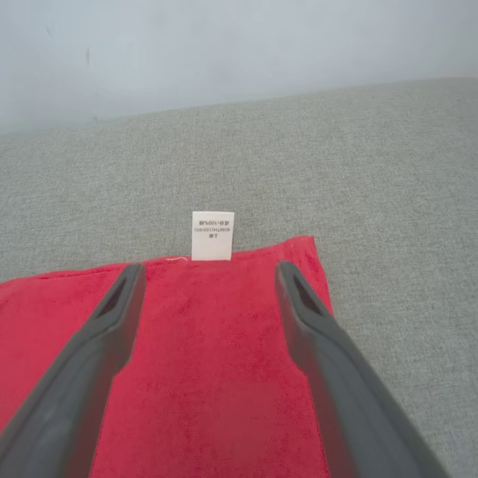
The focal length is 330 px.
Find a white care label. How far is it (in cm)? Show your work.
Position in the image: (210, 223)
Edge pixels: (212, 259), (213, 211)
Span in the image = sqrt((213 - 212)^2 + (259 - 211)^2) = 48 px
Physical span ≈ 3.0 cm
Distance from the camera = focal length * physical span / span in the image = 330 * 3.0 / 48 = 20.6 cm
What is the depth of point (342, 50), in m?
0.41
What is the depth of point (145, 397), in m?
0.18
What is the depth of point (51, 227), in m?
0.24
